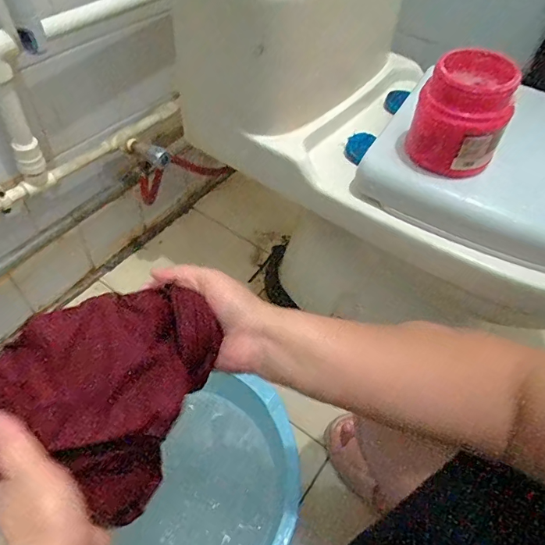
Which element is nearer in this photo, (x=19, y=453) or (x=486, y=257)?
(x=19, y=453)

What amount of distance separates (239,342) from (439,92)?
326 millimetres

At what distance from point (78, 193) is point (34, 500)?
625 mm

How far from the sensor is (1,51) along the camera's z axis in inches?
20.79

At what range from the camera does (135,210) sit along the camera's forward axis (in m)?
0.977

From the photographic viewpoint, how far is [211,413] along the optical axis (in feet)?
2.254

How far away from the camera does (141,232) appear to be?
1002 millimetres

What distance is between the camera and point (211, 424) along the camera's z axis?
26.73 inches

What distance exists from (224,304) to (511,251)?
0.347m

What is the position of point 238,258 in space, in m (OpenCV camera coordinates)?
(-0.082, -0.033, 1.049)

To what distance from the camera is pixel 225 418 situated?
0.686m

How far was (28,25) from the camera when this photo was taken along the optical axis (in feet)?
1.719

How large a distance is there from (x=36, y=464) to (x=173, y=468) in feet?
1.329

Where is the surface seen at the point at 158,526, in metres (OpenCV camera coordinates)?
(-0.156, 0.349, 0.599)

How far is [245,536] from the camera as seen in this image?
23.61 inches

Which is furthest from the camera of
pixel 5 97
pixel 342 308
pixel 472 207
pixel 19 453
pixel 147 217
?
pixel 147 217

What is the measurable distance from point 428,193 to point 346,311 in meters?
0.342

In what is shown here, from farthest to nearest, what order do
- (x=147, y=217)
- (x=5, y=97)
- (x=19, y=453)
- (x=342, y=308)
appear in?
(x=147, y=217), (x=342, y=308), (x=5, y=97), (x=19, y=453)

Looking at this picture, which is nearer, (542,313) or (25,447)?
(25,447)

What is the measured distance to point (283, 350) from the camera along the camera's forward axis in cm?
34.2

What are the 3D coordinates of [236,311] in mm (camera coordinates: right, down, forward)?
(-29, 31, 352)

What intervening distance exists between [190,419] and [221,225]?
1.627ft

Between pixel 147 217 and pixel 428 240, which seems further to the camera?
pixel 147 217
